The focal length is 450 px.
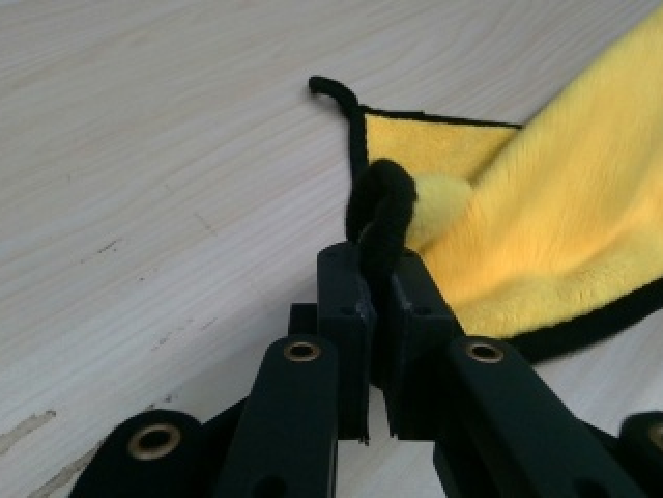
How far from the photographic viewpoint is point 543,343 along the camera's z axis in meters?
0.212

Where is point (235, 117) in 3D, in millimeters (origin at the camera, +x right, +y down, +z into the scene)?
(-60, -82, 280)

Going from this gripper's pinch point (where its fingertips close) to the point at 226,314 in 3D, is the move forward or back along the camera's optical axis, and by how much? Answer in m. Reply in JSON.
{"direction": "forward", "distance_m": 0.091}

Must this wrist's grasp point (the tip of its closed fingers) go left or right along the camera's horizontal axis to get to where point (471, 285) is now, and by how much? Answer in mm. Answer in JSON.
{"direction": "right", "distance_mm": 61}

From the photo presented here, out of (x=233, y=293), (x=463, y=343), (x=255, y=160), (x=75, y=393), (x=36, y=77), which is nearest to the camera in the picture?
(x=463, y=343)

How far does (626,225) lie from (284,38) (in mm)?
261

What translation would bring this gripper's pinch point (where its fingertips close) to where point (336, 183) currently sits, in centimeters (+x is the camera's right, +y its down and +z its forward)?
(-0.5, -4.5, 14.4)

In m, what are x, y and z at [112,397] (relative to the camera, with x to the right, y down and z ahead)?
(-0.088, 0.059, 0.178)

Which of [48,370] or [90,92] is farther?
[90,92]

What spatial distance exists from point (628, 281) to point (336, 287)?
20.7cm

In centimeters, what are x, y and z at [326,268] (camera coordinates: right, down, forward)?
(-0.1, 0.4, 10.0)

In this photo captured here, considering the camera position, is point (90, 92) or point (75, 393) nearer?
point (75, 393)

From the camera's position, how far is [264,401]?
6.1 cm

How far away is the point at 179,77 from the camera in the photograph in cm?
29.7

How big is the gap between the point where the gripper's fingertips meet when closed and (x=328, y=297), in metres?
0.028

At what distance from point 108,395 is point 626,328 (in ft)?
0.792

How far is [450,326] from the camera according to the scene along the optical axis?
78 mm

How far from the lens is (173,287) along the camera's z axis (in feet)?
0.686

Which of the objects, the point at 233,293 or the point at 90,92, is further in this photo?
the point at 90,92

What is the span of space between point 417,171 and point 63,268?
19.5 centimetres

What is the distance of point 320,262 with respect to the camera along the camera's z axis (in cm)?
10.5

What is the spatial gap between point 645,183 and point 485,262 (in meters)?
0.120

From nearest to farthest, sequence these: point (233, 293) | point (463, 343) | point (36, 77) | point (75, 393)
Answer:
point (463, 343) < point (75, 393) < point (233, 293) < point (36, 77)

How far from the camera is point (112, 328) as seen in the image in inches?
7.66

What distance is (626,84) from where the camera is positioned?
0.857ft

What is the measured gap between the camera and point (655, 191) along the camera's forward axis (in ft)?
0.864

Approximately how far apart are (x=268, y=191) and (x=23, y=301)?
0.417 ft
